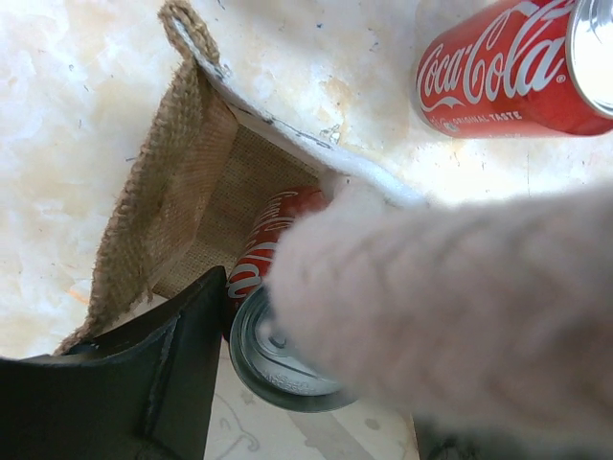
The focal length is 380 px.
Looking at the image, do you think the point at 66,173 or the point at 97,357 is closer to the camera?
the point at 97,357

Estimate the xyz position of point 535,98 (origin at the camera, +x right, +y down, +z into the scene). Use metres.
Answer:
(0.082, -0.048, 0.135)

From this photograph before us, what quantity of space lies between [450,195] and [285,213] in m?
0.137

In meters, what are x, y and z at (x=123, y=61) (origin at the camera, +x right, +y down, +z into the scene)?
(-0.104, -0.093, 0.204)

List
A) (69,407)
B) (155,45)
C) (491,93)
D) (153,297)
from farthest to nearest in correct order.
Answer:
1. (153,297)
2. (155,45)
3. (491,93)
4. (69,407)

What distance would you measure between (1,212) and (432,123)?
0.841 feet

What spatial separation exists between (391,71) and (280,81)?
6.7cm

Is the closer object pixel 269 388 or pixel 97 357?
pixel 97 357

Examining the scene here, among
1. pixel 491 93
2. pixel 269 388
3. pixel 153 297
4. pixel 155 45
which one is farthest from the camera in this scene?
pixel 153 297

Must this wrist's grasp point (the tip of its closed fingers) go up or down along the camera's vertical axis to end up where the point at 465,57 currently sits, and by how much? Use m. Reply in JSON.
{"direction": "up", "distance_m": 0.097}

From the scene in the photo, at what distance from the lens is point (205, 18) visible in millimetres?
205

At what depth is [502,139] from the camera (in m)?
0.243

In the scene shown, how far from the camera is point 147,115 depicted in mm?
211

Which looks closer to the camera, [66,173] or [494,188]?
[66,173]

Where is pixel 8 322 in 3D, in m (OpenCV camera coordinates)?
(-0.185, 0.056, 0.226)

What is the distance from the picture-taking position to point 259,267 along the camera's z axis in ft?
0.411

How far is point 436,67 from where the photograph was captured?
196 mm

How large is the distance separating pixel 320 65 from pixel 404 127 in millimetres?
64

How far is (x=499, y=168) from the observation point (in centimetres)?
24.7

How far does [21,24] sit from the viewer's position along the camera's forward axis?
0.194 meters

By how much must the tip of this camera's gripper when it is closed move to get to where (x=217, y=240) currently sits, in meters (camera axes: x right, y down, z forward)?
(-0.058, -0.013, 0.081)

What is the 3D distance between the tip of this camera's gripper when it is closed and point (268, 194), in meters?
0.091

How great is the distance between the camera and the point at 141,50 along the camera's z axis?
8.03 inches

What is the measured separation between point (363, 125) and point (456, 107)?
0.059 meters

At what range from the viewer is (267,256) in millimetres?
128

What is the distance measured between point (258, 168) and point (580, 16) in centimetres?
16.0

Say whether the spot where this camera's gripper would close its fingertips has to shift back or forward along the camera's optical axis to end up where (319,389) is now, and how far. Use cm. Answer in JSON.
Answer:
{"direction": "back", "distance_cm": 2.5}
